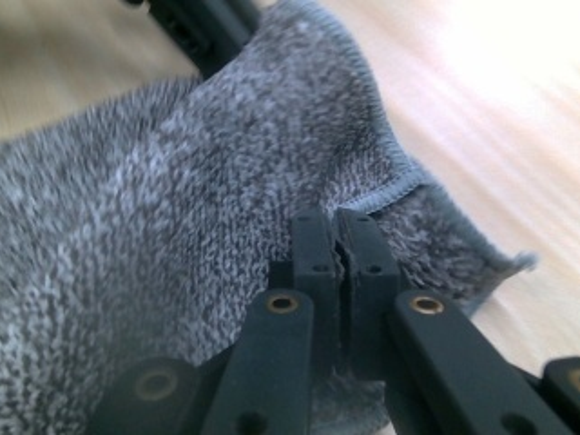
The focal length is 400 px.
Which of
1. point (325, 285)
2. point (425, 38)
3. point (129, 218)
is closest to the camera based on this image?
point (325, 285)

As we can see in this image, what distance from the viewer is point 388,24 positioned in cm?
17.9

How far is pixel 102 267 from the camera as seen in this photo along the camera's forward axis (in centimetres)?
9.2

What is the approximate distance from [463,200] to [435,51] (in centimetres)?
7.7

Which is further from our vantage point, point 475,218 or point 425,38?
point 425,38

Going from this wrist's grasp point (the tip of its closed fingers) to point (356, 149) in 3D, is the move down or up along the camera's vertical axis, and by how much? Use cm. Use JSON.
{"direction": "up", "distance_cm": 2.7}

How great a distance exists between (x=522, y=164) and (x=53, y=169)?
15.7cm

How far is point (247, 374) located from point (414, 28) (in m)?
0.175

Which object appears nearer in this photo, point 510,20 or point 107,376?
point 107,376

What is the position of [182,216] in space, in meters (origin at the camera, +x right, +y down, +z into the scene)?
(-0.027, 0.000, 0.100)

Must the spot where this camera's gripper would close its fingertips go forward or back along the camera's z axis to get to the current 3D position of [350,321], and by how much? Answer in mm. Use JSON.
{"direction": "back", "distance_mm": 35}

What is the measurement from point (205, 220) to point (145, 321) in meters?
0.028

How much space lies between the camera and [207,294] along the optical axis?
0.096m

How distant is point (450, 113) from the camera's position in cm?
15.1

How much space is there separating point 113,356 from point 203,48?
0.305ft

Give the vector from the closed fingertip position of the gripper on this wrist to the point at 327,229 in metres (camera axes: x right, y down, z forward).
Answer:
(-0.001, -0.004, -0.019)

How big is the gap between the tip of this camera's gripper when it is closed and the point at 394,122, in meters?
0.063

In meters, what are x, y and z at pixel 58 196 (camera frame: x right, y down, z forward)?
(-0.067, -0.006, 0.114)

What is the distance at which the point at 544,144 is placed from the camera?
0.143 meters

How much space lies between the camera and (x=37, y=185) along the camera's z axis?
11.7 cm

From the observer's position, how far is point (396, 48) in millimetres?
171

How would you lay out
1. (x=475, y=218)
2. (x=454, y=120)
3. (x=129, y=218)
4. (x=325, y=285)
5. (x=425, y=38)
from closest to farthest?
(x=325, y=285), (x=129, y=218), (x=475, y=218), (x=454, y=120), (x=425, y=38)

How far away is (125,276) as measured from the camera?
0.305 feet

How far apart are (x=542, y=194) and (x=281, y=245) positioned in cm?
9.5

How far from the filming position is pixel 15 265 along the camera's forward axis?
0.099 metres

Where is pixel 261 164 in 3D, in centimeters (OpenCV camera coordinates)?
(-0.8, -1.5, 10.8)

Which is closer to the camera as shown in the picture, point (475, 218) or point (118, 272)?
point (118, 272)
